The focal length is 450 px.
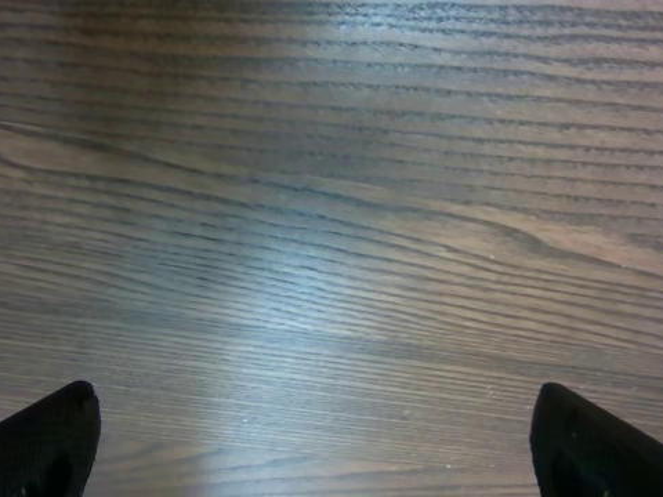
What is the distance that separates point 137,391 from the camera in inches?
8.31

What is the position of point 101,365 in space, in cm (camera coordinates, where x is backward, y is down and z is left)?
(-20.1, 5.4, 10.6)

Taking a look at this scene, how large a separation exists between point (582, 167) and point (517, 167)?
2.4 cm

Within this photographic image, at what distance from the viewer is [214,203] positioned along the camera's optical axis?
16.3 centimetres

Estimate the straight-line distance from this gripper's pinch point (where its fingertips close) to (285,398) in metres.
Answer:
0.133

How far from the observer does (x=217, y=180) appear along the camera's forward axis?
0.520 ft

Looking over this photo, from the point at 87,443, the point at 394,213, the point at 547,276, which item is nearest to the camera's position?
the point at 87,443

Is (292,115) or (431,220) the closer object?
(292,115)

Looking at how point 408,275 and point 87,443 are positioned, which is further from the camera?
point 408,275

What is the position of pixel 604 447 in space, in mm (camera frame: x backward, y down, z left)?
(-72, 31, -43)

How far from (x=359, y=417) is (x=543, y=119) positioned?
163 millimetres

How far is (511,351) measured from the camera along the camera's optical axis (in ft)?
0.706

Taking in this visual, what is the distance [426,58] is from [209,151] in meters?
0.077

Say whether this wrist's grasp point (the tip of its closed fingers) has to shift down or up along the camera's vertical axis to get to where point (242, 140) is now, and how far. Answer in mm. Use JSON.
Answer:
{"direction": "up", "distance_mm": 71}

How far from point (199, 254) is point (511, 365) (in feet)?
0.512

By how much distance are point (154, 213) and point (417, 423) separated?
171 mm

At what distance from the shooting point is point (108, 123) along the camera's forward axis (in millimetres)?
145

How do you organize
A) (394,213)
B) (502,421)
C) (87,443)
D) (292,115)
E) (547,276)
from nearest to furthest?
(87,443)
(292,115)
(394,213)
(547,276)
(502,421)

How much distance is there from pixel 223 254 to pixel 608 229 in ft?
0.502

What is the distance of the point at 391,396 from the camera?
0.741ft

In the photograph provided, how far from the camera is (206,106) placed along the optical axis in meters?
0.145

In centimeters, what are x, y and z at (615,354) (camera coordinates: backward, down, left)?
(-22.2, 5.1, -13.7)

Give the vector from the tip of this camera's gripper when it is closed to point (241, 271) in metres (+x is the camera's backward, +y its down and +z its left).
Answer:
(-0.085, -0.025, 0.031)

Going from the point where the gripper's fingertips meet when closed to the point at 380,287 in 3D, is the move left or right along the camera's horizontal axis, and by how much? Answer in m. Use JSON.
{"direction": "right", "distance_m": 0.026}

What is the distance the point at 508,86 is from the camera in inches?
5.89

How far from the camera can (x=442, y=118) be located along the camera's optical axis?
0.504ft

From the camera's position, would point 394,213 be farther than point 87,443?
Yes
